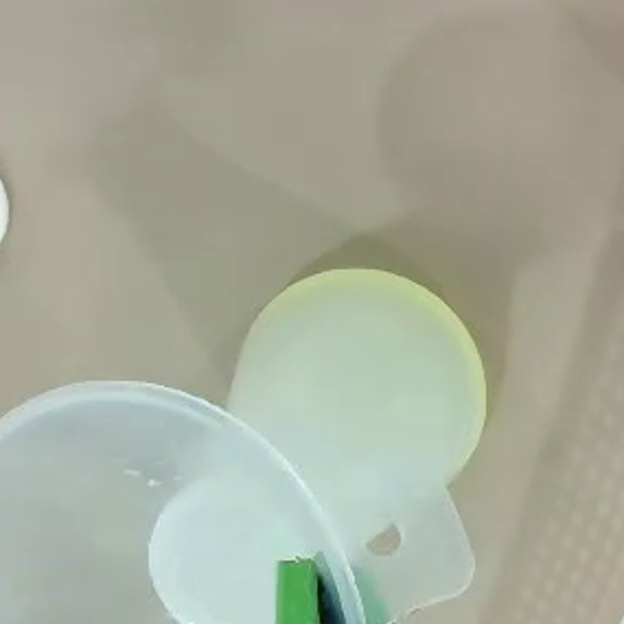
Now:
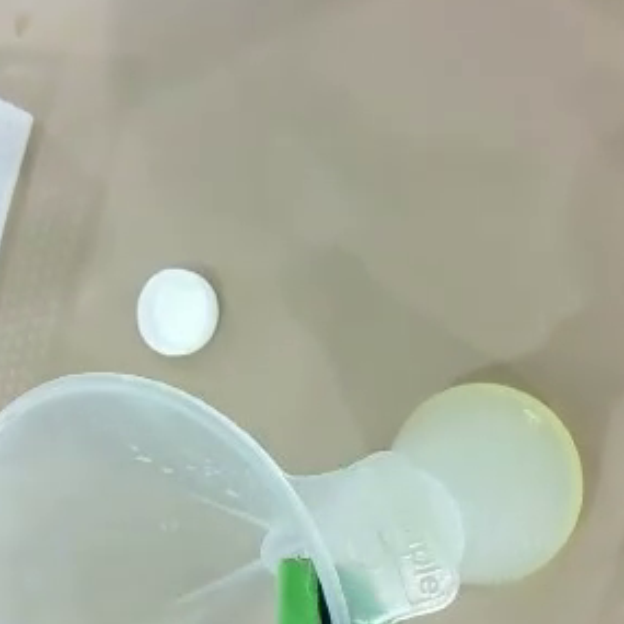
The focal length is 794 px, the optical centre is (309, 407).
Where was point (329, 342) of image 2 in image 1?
[148, 228]
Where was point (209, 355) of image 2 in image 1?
[4, 259]
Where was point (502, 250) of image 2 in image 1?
[359, 90]
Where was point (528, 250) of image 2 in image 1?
[394, 87]
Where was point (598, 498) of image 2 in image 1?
[508, 395]
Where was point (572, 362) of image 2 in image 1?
[462, 229]
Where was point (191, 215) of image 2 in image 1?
out of view
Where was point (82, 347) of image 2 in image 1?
out of view
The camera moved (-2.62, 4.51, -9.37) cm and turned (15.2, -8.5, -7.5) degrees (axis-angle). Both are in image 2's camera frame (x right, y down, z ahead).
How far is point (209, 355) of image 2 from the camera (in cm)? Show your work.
In image 1: (4, 259)
Lens distortion: too large to triangulate
Depth ≈ 48.4 cm
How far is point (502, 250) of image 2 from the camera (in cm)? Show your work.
In image 1: (359, 90)
Lens distortion: too large to triangulate
Depth ≈ 40.9 cm
